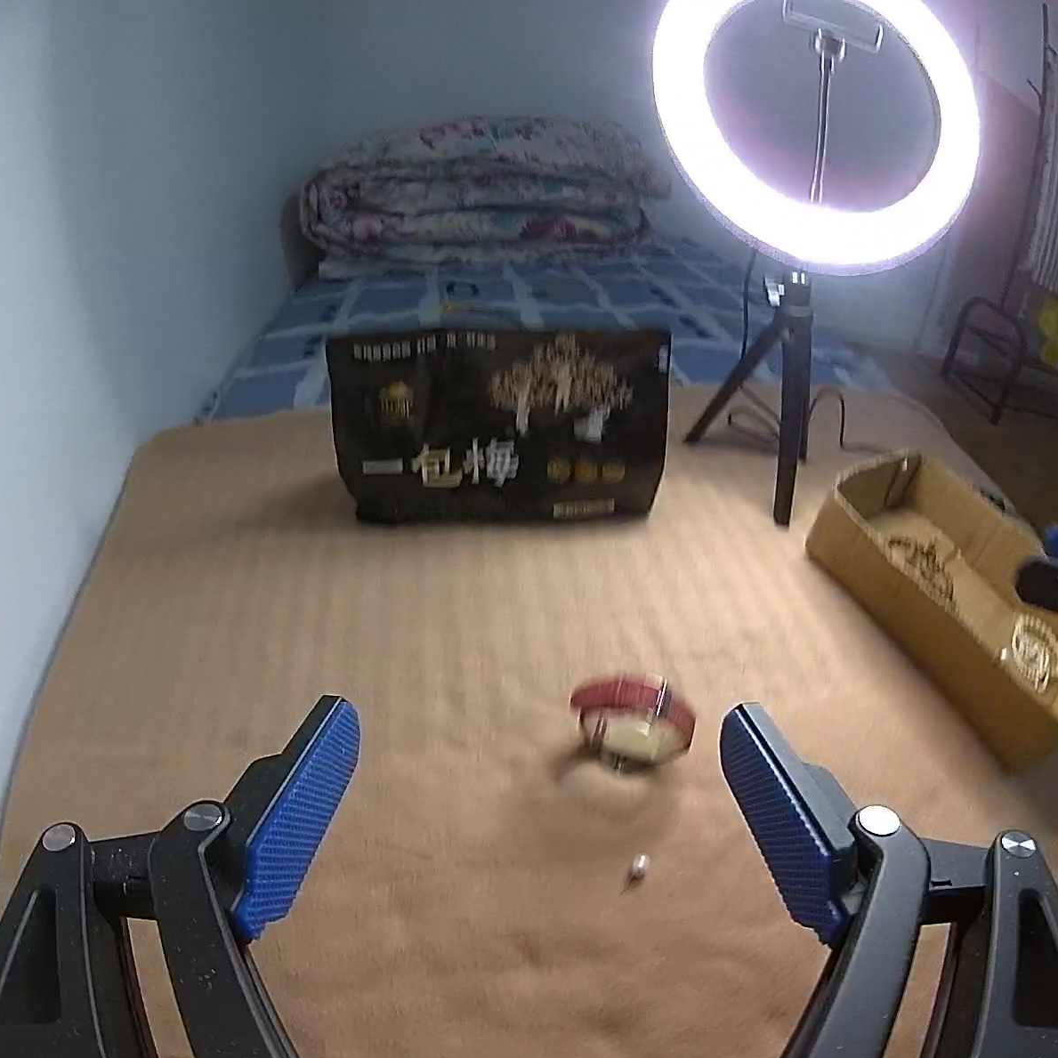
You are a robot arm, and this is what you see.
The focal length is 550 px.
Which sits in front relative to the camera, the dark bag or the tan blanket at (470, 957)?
the tan blanket
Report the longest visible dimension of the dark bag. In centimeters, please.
roughly 23.3 centimetres
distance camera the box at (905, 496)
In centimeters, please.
roughly 43.1 centimetres
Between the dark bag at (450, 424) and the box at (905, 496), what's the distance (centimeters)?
roughly 41.6 centimetres
